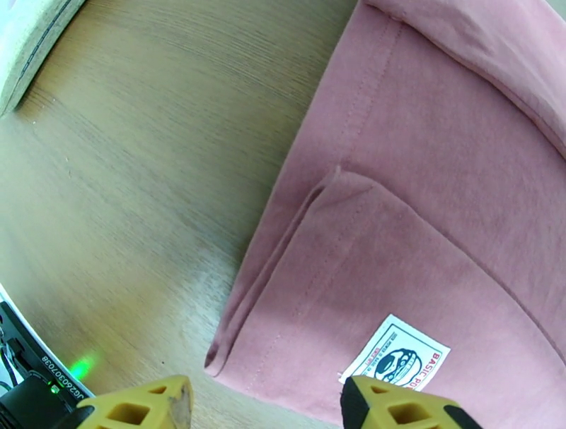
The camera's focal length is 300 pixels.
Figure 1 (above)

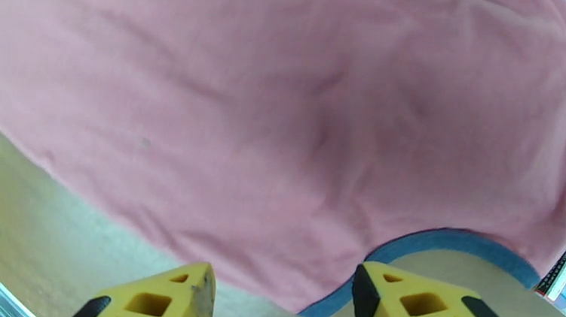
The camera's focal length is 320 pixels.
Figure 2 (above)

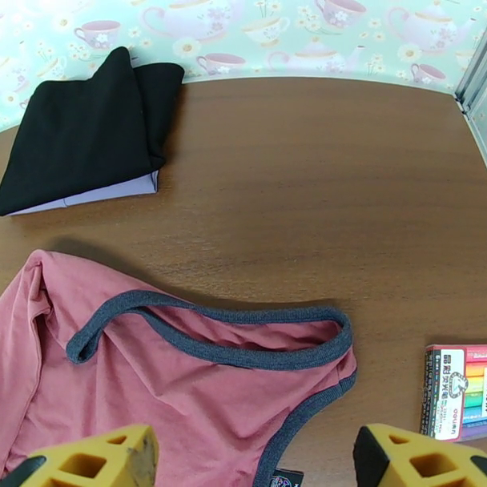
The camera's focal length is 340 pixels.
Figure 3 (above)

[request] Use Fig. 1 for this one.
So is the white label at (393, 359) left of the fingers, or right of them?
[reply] Right
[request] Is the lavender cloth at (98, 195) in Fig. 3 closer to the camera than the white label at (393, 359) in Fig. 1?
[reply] No
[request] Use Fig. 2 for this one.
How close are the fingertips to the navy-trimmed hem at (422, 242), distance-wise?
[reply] 136 millimetres
